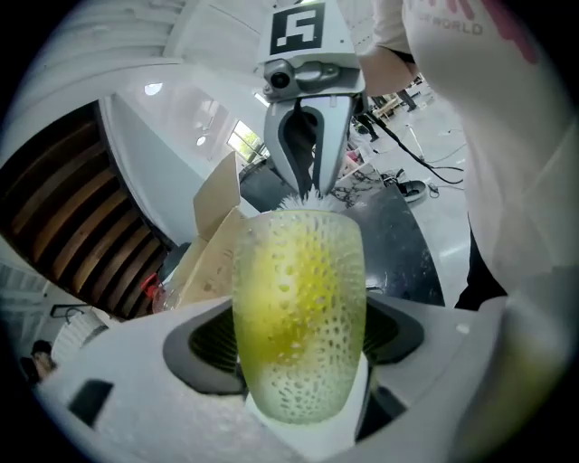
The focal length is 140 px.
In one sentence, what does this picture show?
It shows a wide-angle view of one gripper holding a textured, yellowish cup while another gripper holds something with white bristles at its opening.
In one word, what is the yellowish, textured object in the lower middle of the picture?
Cup
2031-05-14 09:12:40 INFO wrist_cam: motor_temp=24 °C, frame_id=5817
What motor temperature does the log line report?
24 °C
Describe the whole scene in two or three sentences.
A gripper in the foreground holds a frosted, bumpy cup with a yellow tint, while a second gripper with a black and white square marker reaches toward it from above with white bristles at its tip. A person in a white top stands on the right, and an open cardboard box sits behind the cup on the left. The room is bright and white, with a dark slatted structure on the far left.
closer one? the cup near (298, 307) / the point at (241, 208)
The cup near (298, 307)
